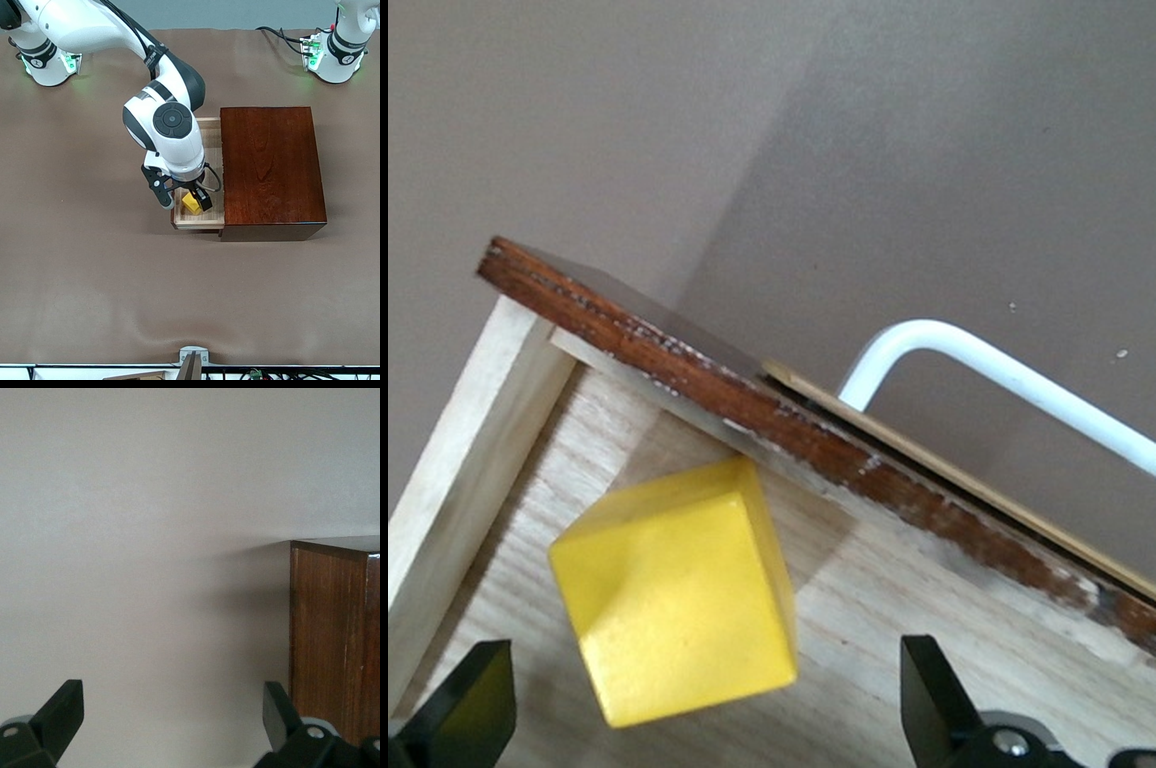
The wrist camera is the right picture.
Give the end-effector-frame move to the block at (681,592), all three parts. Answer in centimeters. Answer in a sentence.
My fingers reach the block at (681,592) once I move 1 centimeter left, 2 centimeters up and 1 centimeter back.

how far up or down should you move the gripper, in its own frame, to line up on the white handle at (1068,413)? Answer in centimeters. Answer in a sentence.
Seen from the wrist camera, the white handle at (1068,413) sits off the gripper axis vertically, at 6 centimeters up.

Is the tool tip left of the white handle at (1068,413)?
yes

